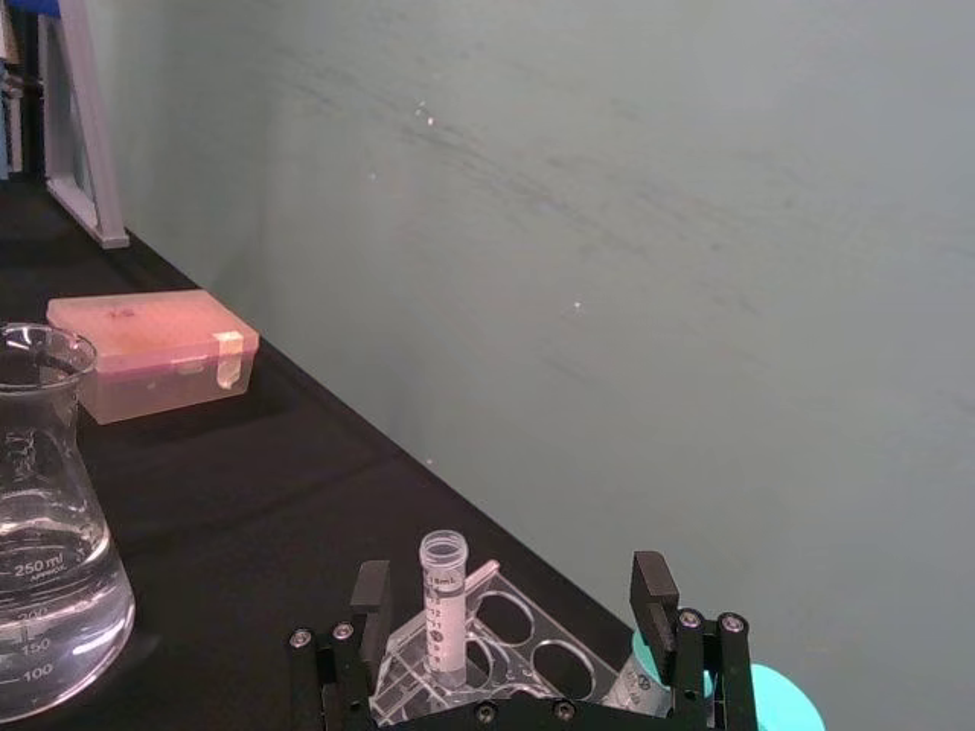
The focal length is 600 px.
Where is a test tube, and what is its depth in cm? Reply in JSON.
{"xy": [444, 602], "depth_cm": 23.5}
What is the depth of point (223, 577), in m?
0.330
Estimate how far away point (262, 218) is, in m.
1.086
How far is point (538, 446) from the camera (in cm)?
84.2
